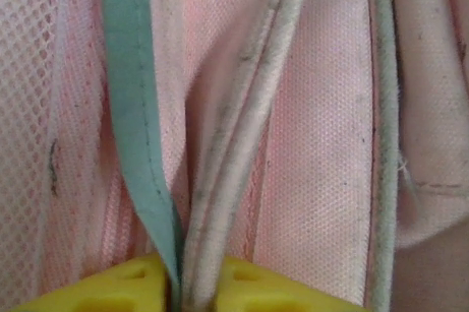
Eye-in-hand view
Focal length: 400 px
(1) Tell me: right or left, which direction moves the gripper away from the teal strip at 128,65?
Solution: right
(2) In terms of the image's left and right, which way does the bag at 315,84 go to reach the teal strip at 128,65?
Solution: left
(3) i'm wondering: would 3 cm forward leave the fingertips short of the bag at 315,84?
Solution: no
